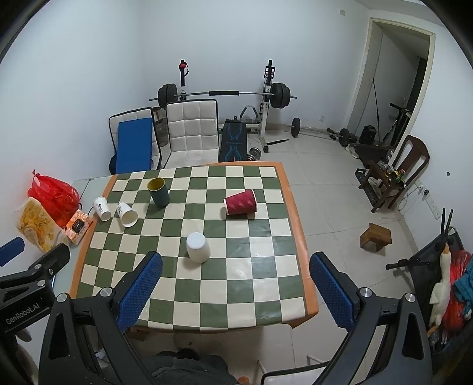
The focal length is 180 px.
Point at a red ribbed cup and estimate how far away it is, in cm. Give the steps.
Pixel: (240, 202)
Opposite edges: (224, 205), (256, 200)
Span in pixels = sqrt((256 - 224)^2 + (205 - 200)^2) = 32 px
True span: about 11.2 cm
Distance = focal length * true span / span in pixels = 180 * 11.2 / 32 = 63.0 cm
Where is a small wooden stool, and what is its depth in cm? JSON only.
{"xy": [376, 237], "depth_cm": 122.6}
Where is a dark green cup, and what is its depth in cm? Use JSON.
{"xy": [158, 191], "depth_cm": 62.6}
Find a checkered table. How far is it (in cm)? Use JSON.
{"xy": [266, 284], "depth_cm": 52.0}
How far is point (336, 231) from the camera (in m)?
1.494
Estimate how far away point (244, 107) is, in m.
2.277
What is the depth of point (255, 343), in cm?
89.9
